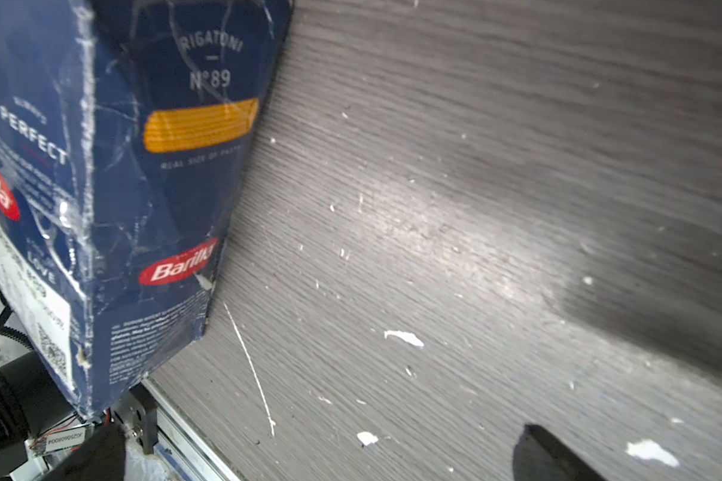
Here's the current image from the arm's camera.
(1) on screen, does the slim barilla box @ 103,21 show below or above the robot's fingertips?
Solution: In the camera image, the slim barilla box @ 103,21 is above the robot's fingertips.
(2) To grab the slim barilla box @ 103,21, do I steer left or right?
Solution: Pretty sure it's left.
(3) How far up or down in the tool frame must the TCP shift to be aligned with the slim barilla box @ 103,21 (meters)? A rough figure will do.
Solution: Go 0.08 m up.
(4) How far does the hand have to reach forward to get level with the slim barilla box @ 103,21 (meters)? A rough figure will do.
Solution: I'd say 0.04 m.
